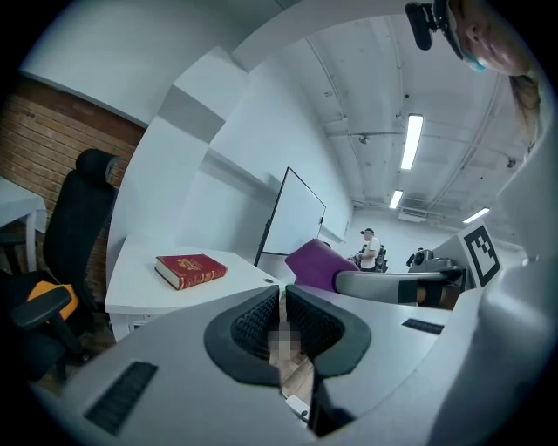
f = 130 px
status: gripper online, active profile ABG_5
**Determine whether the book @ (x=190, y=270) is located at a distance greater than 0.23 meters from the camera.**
Yes.

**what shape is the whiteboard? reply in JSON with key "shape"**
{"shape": "rectangular"}

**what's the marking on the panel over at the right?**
It has a black and white square pattern that looks like a fiducial tag.

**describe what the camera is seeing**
A wide fisheye view of a bright workspace with a red book on a white surface, a black office chair, a whiteboard and a person in the background, with the gripper at the bottom.

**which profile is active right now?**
The active profile is ABG_5.

